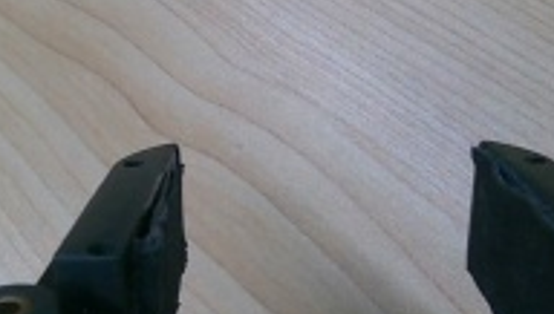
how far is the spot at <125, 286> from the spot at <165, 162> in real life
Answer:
28 millimetres
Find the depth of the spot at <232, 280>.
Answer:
144 millimetres
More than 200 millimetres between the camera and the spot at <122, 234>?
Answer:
No
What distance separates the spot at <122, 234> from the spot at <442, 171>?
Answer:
93 millimetres
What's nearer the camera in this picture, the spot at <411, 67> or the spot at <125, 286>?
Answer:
The spot at <125, 286>
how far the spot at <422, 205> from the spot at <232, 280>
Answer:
47 millimetres
